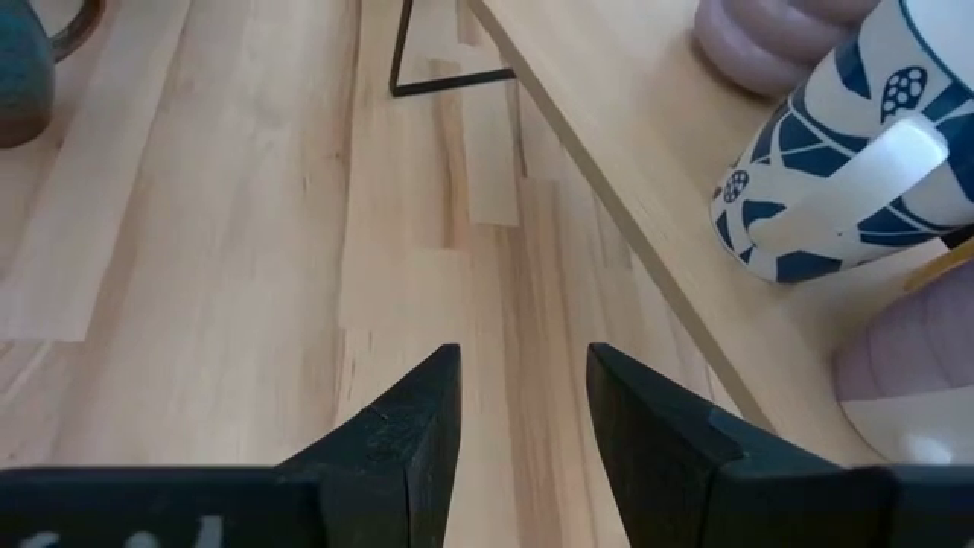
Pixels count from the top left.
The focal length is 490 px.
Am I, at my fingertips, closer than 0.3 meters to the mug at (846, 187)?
yep

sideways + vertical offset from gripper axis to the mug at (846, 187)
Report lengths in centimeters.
right: 10.4 centimeters / up: 2.8 centimeters

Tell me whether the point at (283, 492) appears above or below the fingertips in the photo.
below

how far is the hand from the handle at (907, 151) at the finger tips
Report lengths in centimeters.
13.4 centimeters

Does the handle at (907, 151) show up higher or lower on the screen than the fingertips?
higher

